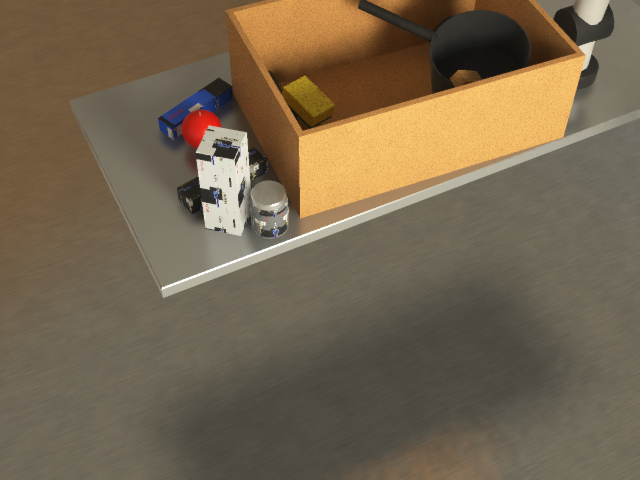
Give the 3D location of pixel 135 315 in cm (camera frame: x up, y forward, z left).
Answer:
(-20.1, 256.2, 49.0)

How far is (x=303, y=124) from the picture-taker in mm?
2057

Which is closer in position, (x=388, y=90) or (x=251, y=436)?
(x=388, y=90)

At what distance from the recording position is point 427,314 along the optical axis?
256.8cm

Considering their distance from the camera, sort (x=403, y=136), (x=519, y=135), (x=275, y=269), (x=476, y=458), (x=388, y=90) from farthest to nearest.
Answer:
1. (x=275, y=269)
2. (x=476, y=458)
3. (x=388, y=90)
4. (x=519, y=135)
5. (x=403, y=136)

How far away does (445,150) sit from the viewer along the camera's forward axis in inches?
75.39

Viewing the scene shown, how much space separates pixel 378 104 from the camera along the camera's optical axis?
2.099 m

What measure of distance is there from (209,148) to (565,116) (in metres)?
0.761

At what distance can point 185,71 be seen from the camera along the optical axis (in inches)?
85.47

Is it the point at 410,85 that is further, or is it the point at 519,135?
the point at 410,85

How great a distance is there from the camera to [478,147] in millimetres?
1950

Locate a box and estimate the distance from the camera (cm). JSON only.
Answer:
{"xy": [195, 102], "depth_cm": 205.0}

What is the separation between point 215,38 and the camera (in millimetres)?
3311

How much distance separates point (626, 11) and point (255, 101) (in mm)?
982

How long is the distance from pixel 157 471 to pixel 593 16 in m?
1.414

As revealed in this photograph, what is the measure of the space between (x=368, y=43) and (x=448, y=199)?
31.17 inches

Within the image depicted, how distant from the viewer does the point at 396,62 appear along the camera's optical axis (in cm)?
219.0

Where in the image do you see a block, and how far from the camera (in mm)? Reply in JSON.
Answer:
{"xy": [464, 77], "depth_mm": 1855}

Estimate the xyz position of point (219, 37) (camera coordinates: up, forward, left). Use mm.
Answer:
(696, 3315, 346)
